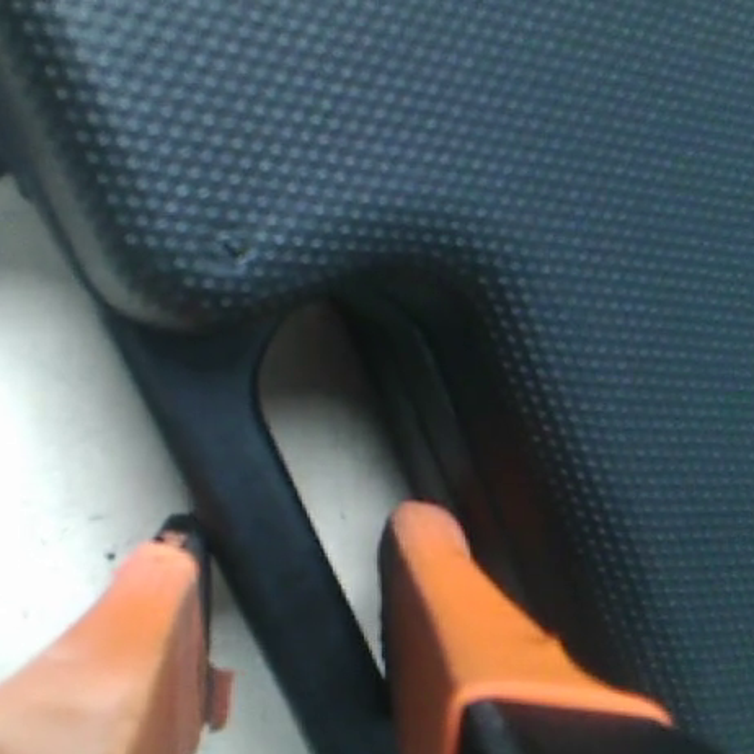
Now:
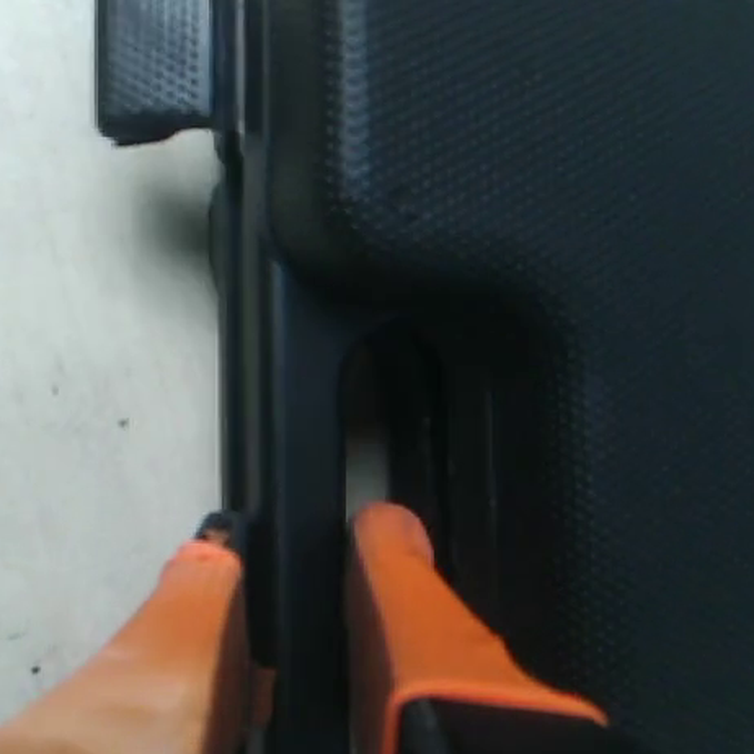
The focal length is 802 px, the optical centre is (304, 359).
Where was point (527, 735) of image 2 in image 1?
on the gripper
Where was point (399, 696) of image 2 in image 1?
on the gripper
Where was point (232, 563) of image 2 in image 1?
on the gripper
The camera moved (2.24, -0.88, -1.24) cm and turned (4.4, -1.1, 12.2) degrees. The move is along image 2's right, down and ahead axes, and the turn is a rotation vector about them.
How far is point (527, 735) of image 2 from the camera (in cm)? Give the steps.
Match in image 1: it moves with the camera, so can't triangulate
Depth ≈ 6.2 cm
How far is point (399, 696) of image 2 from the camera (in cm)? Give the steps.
Match in image 1: it moves with the camera, so can't triangulate
Depth ≈ 6.9 cm
